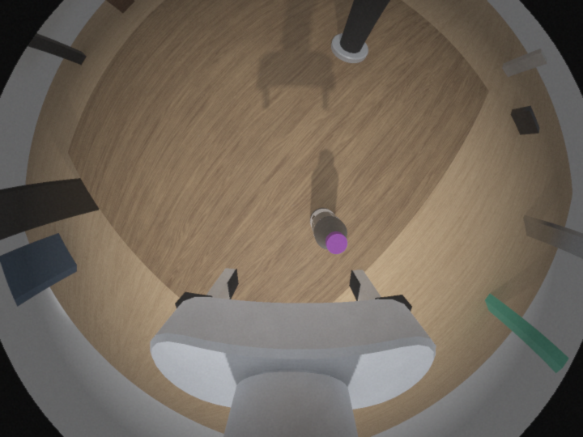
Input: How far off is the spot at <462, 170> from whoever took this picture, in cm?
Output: 103.0
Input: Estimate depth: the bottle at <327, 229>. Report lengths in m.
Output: 0.291
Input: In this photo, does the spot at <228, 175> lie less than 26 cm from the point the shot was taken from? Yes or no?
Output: No
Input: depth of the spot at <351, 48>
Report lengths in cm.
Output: 30.5
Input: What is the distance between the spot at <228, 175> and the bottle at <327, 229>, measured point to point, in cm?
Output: 25.3
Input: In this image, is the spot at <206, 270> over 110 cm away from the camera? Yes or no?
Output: No
